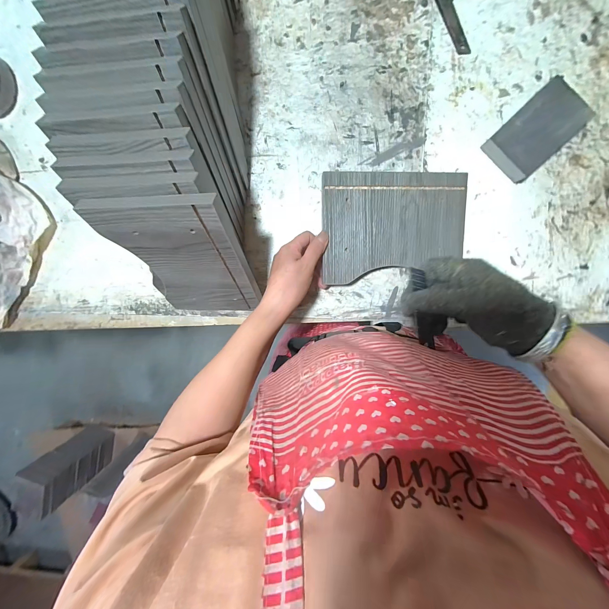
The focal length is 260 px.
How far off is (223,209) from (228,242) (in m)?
0.077

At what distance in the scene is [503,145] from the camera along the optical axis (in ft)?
1.081

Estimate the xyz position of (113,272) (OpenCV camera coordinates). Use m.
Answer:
(-0.323, -0.054, 0.436)

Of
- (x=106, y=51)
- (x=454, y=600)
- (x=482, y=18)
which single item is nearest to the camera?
(x=454, y=600)

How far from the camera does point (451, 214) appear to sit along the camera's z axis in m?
0.348

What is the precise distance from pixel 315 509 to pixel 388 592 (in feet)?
0.136

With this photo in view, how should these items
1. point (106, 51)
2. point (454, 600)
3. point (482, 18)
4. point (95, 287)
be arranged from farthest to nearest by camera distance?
point (95, 287)
point (482, 18)
point (106, 51)
point (454, 600)

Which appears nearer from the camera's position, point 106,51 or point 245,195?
point 106,51

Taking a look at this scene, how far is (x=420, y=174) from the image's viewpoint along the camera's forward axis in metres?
0.337

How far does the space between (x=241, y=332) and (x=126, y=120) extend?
233 mm

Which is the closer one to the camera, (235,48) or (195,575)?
(195,575)

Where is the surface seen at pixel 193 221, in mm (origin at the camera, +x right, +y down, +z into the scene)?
(-108, -81, 253)

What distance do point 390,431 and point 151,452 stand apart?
240mm

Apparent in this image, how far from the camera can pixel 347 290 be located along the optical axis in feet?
1.265

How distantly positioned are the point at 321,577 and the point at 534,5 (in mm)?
616

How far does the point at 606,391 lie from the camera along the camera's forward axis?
22.0 cm

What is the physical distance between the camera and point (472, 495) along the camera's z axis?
136mm

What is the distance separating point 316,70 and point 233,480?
475 millimetres

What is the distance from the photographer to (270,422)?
18.1 centimetres

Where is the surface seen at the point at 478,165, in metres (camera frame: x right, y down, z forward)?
(0.241, -0.192, 0.358)

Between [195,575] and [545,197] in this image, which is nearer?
[195,575]

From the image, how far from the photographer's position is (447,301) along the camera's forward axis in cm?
25.1

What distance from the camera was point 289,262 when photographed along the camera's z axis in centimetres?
31.8
